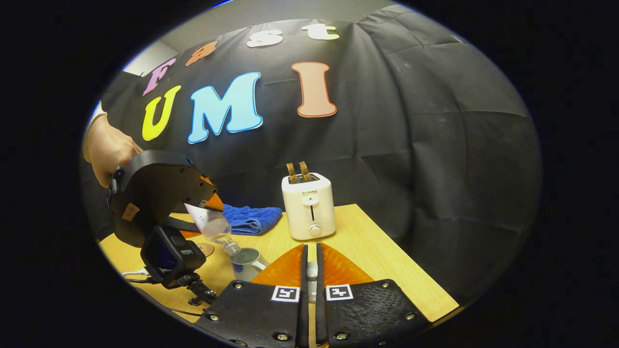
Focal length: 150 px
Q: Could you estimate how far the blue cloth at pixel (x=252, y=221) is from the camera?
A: approx. 42.7 cm
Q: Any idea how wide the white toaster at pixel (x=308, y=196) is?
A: approx. 11.5 cm
